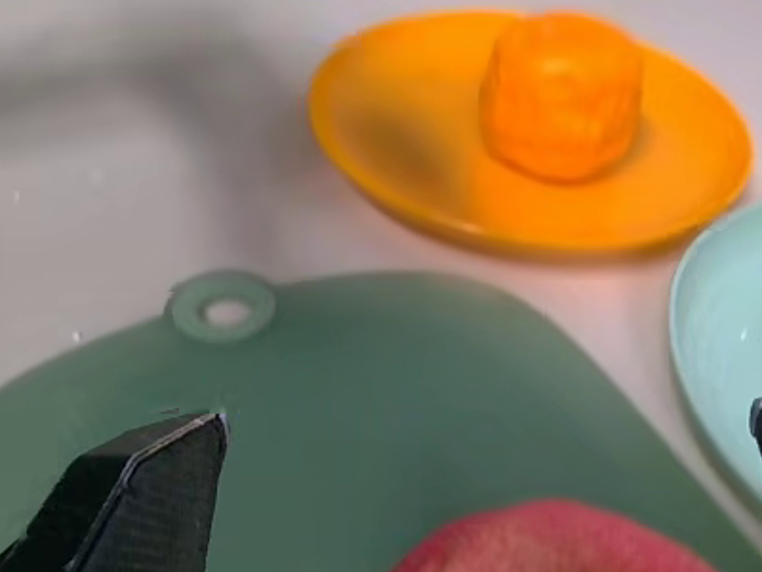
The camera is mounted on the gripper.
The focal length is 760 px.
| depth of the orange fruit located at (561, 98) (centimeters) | 30.6 |
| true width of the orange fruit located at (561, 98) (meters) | 0.068 |
